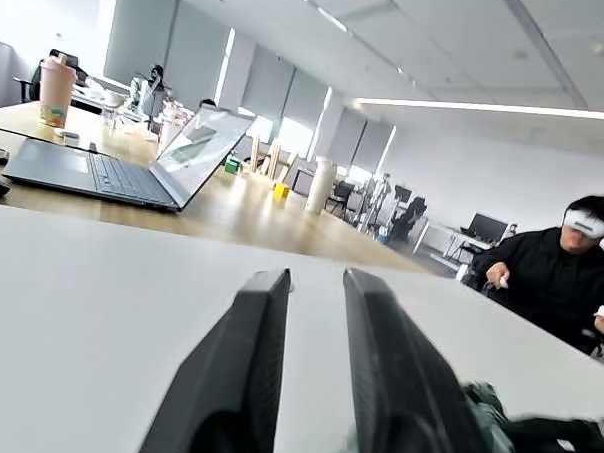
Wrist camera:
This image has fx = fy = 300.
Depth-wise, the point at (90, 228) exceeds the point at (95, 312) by 4.4 in.
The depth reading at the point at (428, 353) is 2.4 in.
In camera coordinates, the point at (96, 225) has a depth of 13.4 in.
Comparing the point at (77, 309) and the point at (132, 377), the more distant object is the point at (77, 309).
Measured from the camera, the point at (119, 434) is 5.8 in away.
